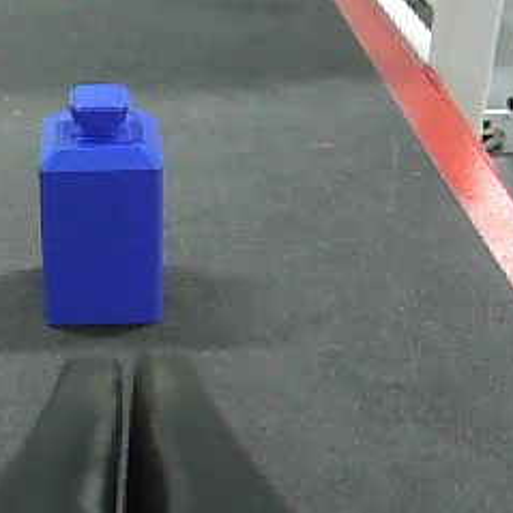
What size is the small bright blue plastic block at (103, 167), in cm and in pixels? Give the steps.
True span ≈ 9.1 cm
Edge pixels: (103, 84), (103, 323)
Apparent span = 323 − 84 = 239 px
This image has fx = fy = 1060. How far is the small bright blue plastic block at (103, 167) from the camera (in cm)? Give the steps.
Depth = focal length × true span ÷ apparent span = 1060 × 9.1 ÷ 239 = 40.4 cm
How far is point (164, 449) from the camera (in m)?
0.096
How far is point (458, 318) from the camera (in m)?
0.414
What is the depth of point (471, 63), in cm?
64.8
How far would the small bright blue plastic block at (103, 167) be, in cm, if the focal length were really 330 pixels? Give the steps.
Depth = focal length × true span ÷ apparent span = 330 × 9.1 ÷ 239 = 12.6 cm
